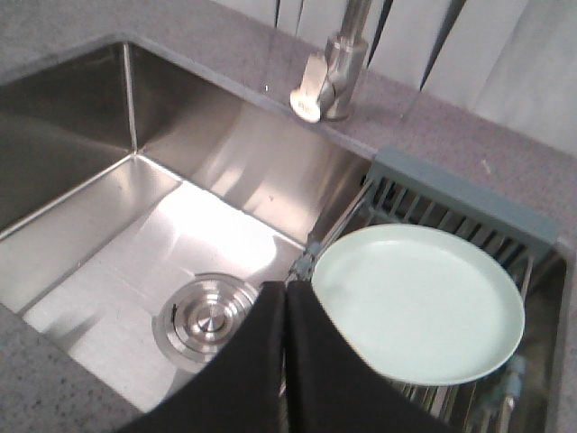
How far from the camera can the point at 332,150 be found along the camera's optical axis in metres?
0.52

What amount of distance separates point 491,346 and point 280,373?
350mm

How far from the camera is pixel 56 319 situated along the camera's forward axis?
510 millimetres

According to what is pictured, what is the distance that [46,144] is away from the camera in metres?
0.56

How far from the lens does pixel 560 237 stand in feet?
1.46

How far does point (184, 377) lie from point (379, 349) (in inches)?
8.88

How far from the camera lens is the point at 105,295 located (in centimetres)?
54.0

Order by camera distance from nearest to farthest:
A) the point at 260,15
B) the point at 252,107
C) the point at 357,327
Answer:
the point at 357,327, the point at 252,107, the point at 260,15

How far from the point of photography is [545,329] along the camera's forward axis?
0.39 m

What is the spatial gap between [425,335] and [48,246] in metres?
0.47

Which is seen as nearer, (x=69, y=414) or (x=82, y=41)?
(x=69, y=414)

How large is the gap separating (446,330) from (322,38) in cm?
46.8

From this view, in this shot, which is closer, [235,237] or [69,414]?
[69,414]

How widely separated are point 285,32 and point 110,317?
483 millimetres

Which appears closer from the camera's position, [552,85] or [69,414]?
[69,414]

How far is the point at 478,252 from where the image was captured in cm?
42.9

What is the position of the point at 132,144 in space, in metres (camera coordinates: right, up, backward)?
(-0.251, 0.091, -0.698)

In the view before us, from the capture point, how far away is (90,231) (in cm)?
60.0

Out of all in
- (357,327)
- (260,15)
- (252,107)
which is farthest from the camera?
(260,15)

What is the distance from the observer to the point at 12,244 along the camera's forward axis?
1.851ft

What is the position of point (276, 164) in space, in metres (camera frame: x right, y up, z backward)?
(-0.019, 0.049, -0.569)

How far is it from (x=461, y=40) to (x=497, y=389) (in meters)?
0.41

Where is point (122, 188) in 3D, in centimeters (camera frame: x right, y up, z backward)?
(-25.4, 2.1, -66.4)
